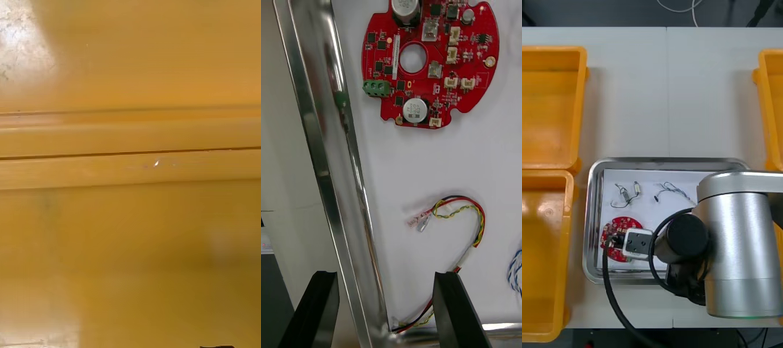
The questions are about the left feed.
Which object, pixel (136, 179) or the yellow bins located at (143, 293), has more distance to the camera?

yellow bins located at (143, 293)

How much distance separates the camera from pixel (230, 214) (inches)? Leave out the unit.

9.8

how far away is the yellow bins located at (143, 293) from pixel (172, 197)
[inches] Leave out the unit.

3.1

Measure pixel (136, 179) to pixel (237, 36), straight line. [inches] Leave out the unit.

4.9

Along the viewing direction, how far away is pixel (237, 36) (inches)? Leave out the unit.

9.0

So how far away from us is pixel (62, 191) in this picture (inches)? Leave out the unit.

9.3

how far between pixel (62, 191) and pixel (255, 75)
[inches] Leave out the unit.

5.9

